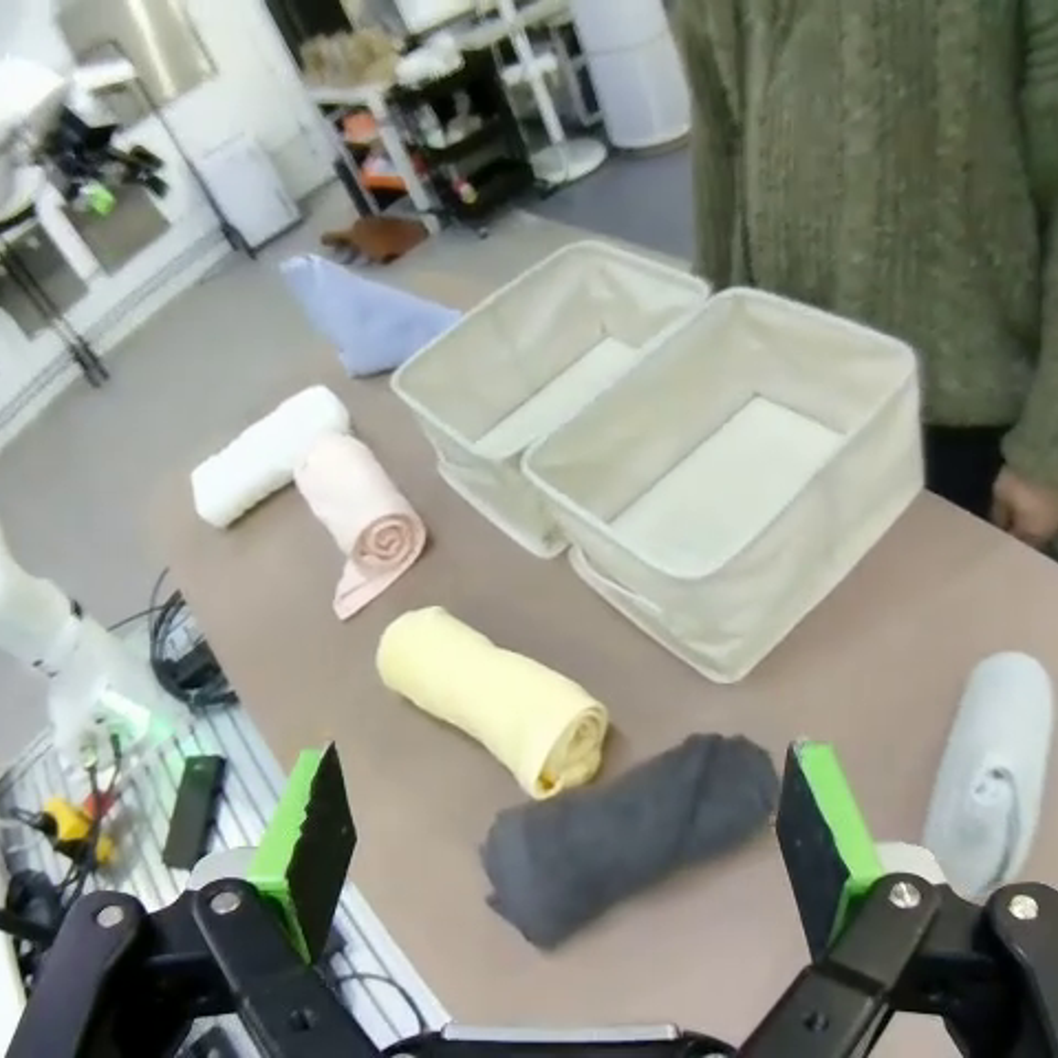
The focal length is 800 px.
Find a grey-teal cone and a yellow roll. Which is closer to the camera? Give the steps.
Grey-teal cone: pixel (990, 774), depth: about 33.4 cm
Yellow roll: pixel (490, 695), depth: about 60.2 cm
Compare the depths: 33.4 < 60.2
Closer to the camera: grey-teal cone
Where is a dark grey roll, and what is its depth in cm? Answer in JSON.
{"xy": [611, 836], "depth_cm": 51.0}
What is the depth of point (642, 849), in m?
0.51
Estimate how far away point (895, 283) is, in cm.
60.8
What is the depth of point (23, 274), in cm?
334.9
